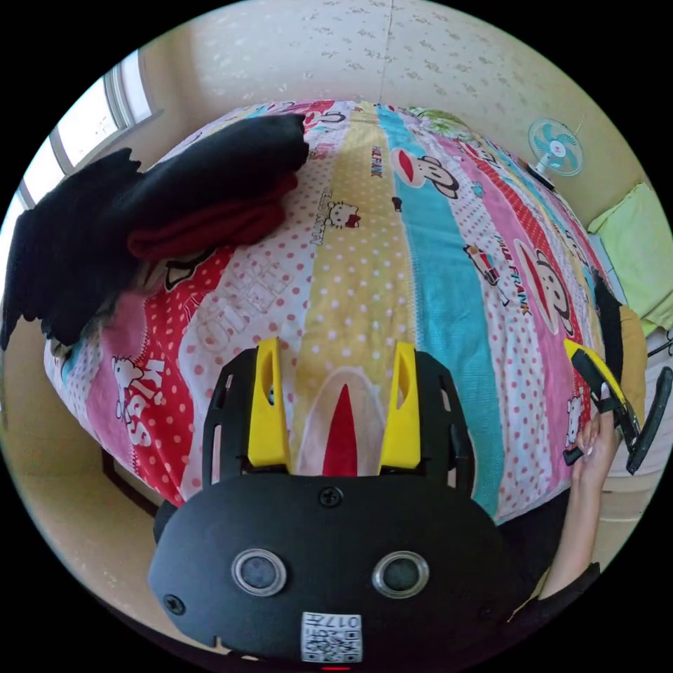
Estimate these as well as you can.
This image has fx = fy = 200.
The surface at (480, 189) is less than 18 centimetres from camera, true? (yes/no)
no
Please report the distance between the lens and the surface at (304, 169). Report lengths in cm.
The surface at (304, 169) sits about 27.5 centimetres away.
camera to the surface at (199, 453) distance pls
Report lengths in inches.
Close to 5.2 inches.
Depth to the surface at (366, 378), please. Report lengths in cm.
The camera is 16.9 centimetres from the surface at (366, 378).
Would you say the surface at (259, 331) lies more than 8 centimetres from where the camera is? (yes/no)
yes
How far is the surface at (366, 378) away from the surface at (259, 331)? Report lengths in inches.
4.2 inches
